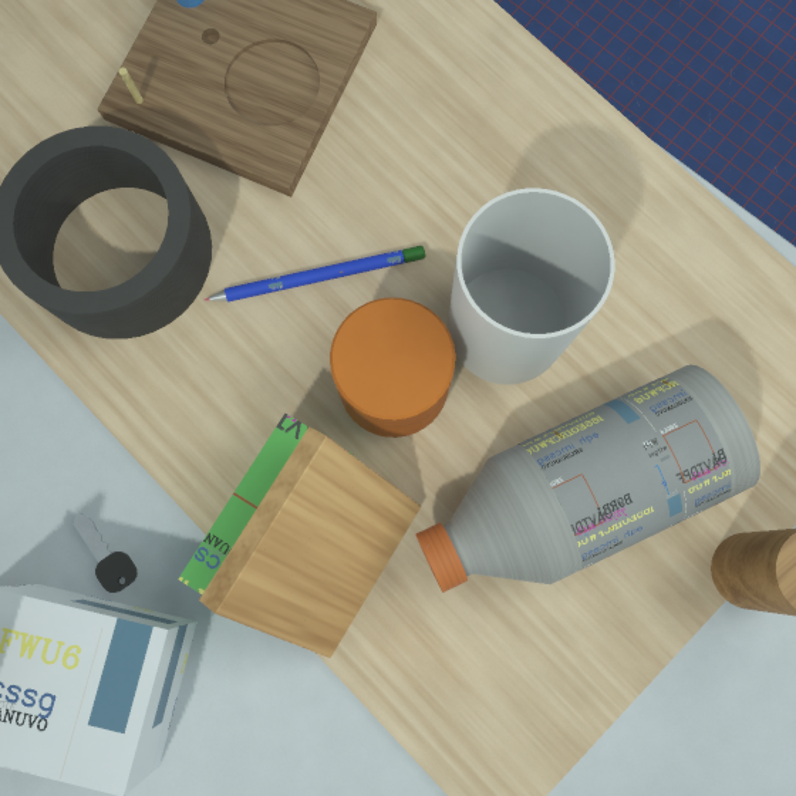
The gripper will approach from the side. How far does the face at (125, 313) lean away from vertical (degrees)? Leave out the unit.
1

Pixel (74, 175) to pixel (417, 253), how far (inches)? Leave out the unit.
7

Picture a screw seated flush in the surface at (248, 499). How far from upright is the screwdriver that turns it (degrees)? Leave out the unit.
0

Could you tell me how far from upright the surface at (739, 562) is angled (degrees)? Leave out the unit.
0

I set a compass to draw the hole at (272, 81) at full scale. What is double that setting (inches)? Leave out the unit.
2

